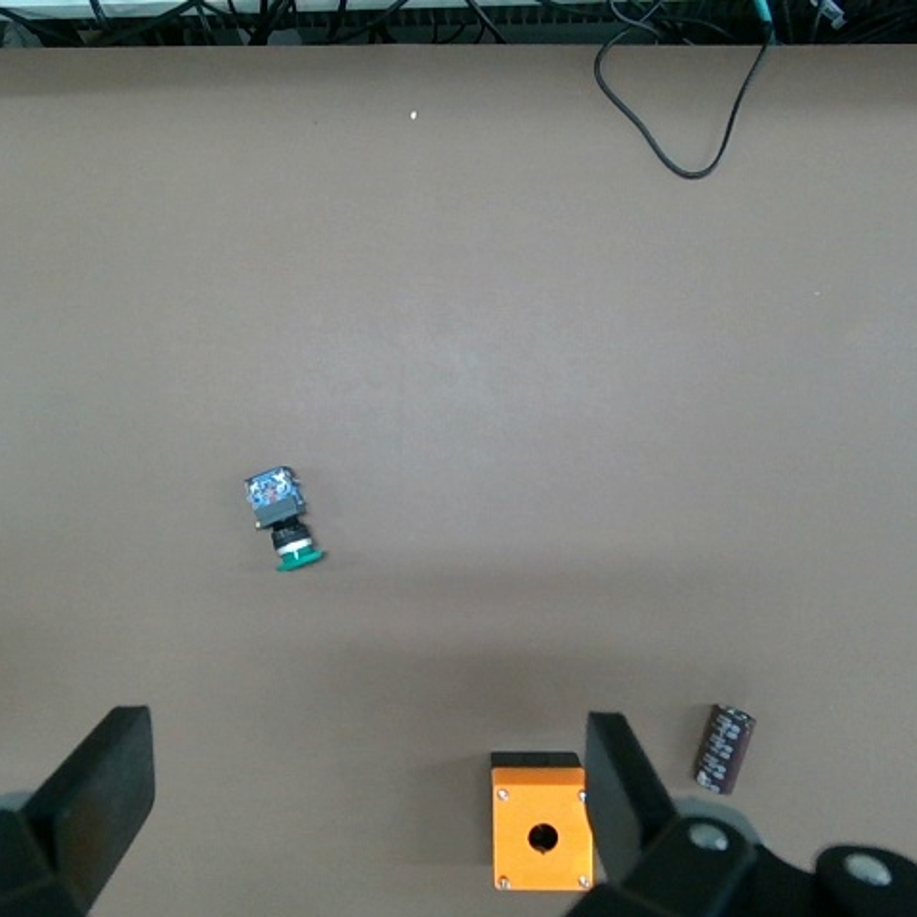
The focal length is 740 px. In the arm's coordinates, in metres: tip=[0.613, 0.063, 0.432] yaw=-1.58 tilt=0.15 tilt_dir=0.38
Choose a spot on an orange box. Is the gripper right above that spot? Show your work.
Orange box: pixel (541, 830)
Spot straight below the gripper: (437, 545)
Gap right in the image ~ 0.076 m
Gap up in the image ~ -0.207 m
Image right, in the arm's axes = (cos(yaw), sin(yaw)) = (cos(-1.58), sin(-1.58)) = (-0.009, -1.000)
Image up, in the arm's axes = (-sin(yaw), cos(yaw)) = (1.000, -0.009)
Move = gap right * image right + gap up * image up = 0.076 * (-0.009, -1.000) + (-0.207) * (1.000, -0.009) = (-0.208, -0.074) m
Target = tip + move = (0.613, 0.063) + (-0.208, -0.074) = (0.405, -0.011) m
Length of the move = sqrt((-0.208)**2 + (-0.074)**2) = 0.221 m
Lined up (within 0.02 m)? 0.221 >= 0.02, so no
